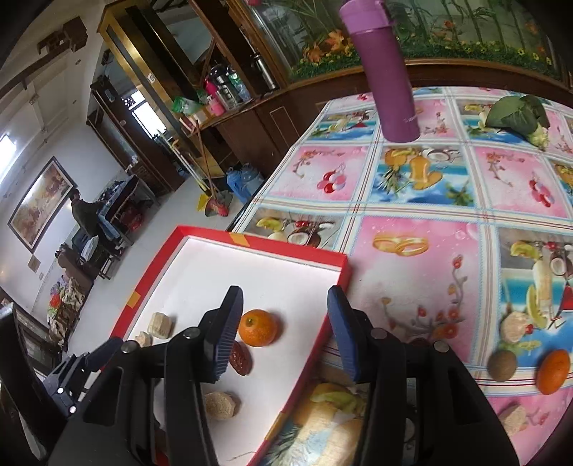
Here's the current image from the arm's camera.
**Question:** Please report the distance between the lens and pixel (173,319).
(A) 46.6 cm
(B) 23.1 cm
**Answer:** B

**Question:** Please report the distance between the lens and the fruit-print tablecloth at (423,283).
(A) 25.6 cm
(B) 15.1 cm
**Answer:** B

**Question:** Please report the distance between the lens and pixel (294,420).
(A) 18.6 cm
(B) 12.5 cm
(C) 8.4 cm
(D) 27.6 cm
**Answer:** B

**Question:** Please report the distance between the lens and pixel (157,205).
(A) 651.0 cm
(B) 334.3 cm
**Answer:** B

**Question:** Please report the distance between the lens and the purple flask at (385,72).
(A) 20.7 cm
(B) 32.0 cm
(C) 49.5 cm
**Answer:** A

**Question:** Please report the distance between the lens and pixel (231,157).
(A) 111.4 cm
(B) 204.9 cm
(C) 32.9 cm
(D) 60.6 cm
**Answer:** B

